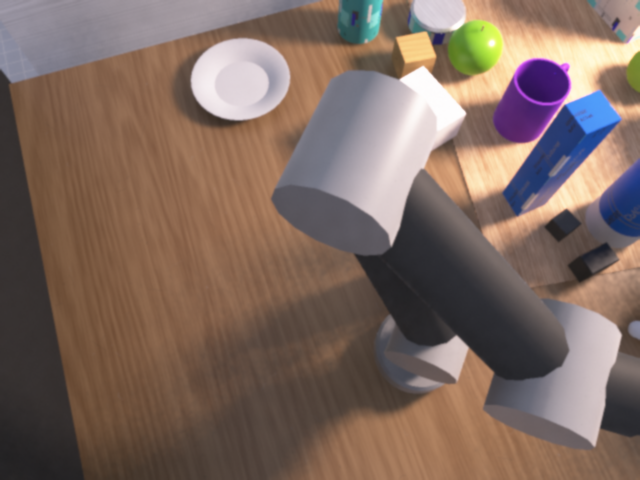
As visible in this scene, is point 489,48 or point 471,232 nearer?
point 471,232

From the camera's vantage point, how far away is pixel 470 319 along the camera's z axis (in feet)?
1.24

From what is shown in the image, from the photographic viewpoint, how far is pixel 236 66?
0.87 metres

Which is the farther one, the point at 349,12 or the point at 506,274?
the point at 349,12

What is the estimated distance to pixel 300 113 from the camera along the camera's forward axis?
0.84 metres

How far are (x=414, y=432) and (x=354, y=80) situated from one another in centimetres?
47.7

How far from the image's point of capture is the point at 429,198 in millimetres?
349

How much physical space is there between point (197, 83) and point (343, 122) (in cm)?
57.0

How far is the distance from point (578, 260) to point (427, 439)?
11.66 inches

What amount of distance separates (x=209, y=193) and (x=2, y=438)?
395mm

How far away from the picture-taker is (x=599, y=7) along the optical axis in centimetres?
90.7

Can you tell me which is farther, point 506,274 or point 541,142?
point 541,142

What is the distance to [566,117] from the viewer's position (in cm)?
60.4

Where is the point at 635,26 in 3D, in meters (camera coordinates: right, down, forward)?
(0.475, -0.322, 0.861)

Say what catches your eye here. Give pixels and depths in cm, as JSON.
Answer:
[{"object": "plate", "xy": [240, 79], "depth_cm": 85.7}, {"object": "block", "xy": [412, 54], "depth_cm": 82.5}]

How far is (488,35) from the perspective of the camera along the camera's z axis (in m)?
0.81

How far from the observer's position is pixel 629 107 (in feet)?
2.79

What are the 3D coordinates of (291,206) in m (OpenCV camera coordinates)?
(-0.017, -0.020, 0.349)
